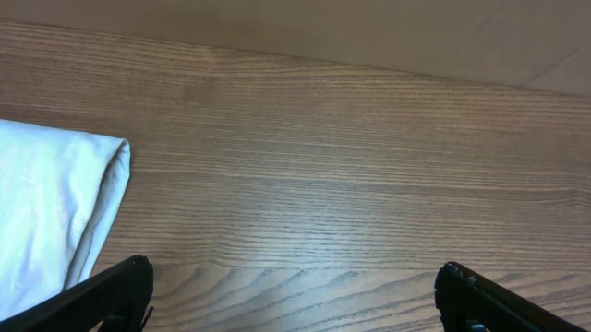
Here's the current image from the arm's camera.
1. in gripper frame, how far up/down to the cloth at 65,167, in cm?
3.0 centimetres down.
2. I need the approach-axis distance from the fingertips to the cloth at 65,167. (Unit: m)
0.137 metres.
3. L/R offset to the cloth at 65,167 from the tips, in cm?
18.1 centimetres to the left.
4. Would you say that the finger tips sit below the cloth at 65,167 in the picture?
Yes.
